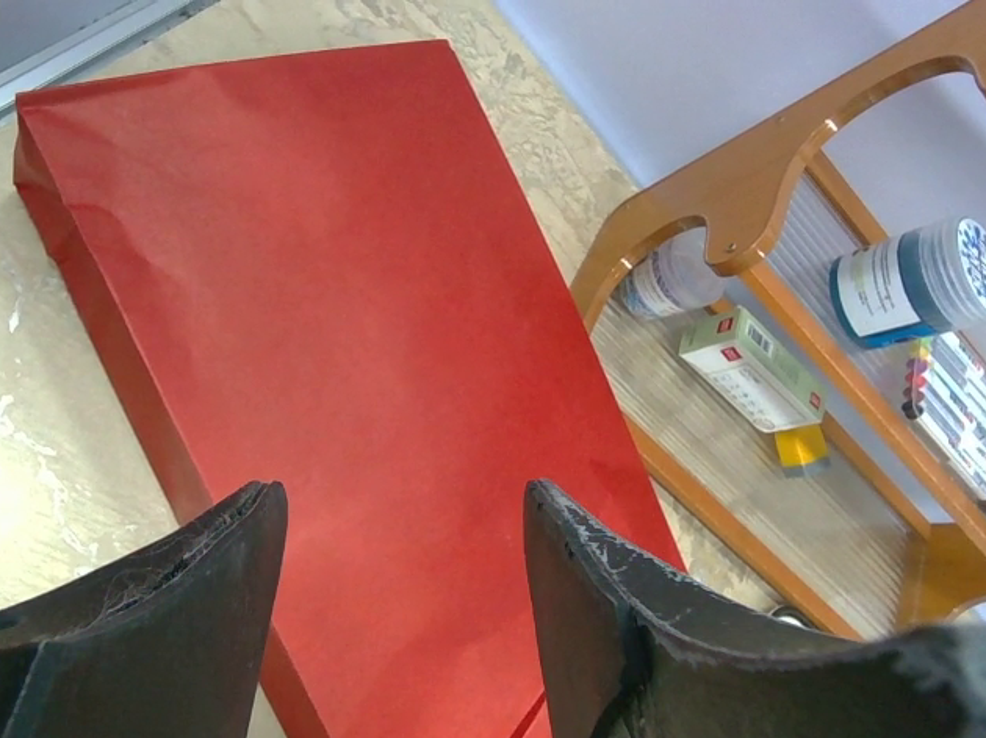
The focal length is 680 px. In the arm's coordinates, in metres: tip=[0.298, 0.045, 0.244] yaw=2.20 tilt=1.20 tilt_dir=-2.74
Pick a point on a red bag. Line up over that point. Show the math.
Red bag: at (277, 207)
Where the gripper would land: (228, 532)
Gap right in the picture: about 0.009 m
Gap up in the picture: about 0.150 m
Picture right, in the arm's axes = (cos(yaw), sin(yaw)) = (cos(2.20), sin(2.20)) = (-0.589, 0.808)
Picture up, in the arm's axes = (-sin(yaw), cos(yaw)) = (-0.808, -0.589)
Move = gap right * picture right + gap up * picture up = 0.009 * (-0.589, 0.808) + 0.150 * (-0.808, -0.589) = (-0.127, -0.081) m
New position = tip + move = (0.298, 0.045) + (-0.127, -0.081) = (0.171, -0.036) m
Distance to move = sqrt((-0.127)^2 + (-0.081)^2) = 0.151 m
Lined up before the move (within 0.02 m)? 0.151 >= 0.02, so no
